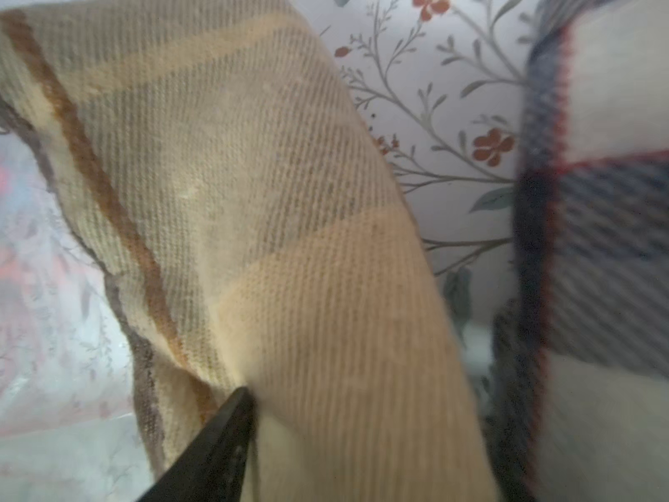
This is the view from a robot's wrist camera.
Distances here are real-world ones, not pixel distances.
**If I drew a straight line from the spot at <61, 86> to the spot at <63, 25>, how long would it be? A rough figure will do.**
about 0.02 m

**Checking: how far is the spot at <443, 421> from the spot at <302, 103>? A rough figure will do.**
about 0.09 m

**If I drew a straight line from the spot at <402, 32> to the spot at <478, 161>, how long would it be? A rough figure will do.**
about 0.08 m

**Range to the spot at <302, 103>? A rough figure will do.**
about 0.09 m

**what is distance of the spot at <61, 86> to the camera
A rough figure will do.**
about 0.09 m

**How far away from the viewer does the spot at <478, 161> sit? A rough figure will do.**
about 0.14 m

